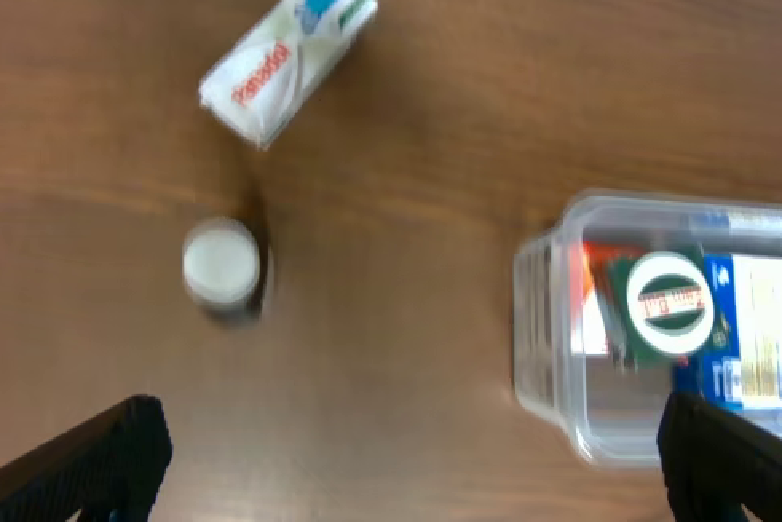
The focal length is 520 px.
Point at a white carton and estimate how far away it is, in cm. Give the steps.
Pixel: (257, 85)
Opposite edges: (257, 25), (321, 78)
Span in the image = √((321 − 257)² + (78 − 25)²) = 83 px
Actual span ≈ 5.0 cm
Distance = focal length × actual span ÷ span in the image = 520 × 5.0 ÷ 83 = 31.3 cm
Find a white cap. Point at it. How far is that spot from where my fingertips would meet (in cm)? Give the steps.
Where the fingertips would meet: at (394, 419), depth ≈ 9.5 cm
White cap: at (222, 251), depth ≈ 21.8 cm
Ahead = object depth − fingertip depth = 21.8 − 9.5 = 12.3 cm
Right of the fingertips ≈ -7.4 cm
Down from the fingertips ≈ -2.7 cm
Distance = √(ahead² + right² + down²) = √(12.3² + (-7.4)² + (-2.7)²) = 14.6 cm
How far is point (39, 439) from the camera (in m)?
0.29
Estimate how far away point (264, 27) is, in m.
0.33
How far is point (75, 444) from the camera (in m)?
0.07
